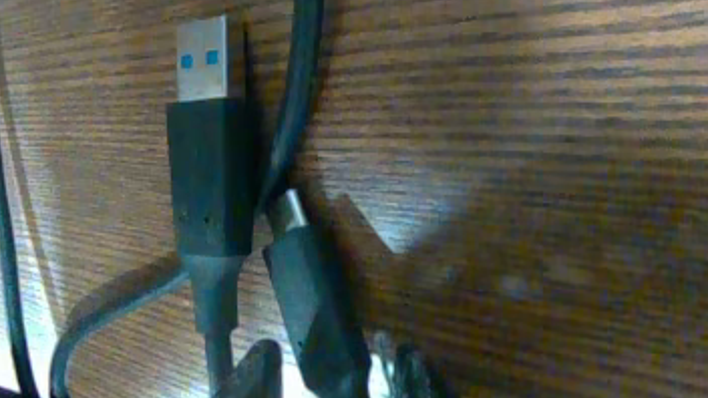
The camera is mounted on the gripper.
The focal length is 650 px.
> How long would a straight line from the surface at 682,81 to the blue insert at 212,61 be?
About 6.8 cm.
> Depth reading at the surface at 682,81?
About 6.7 cm.
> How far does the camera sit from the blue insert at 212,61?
About 10.3 cm.
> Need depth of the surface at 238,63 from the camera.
About 10.3 cm.
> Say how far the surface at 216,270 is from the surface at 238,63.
About 3.4 cm.
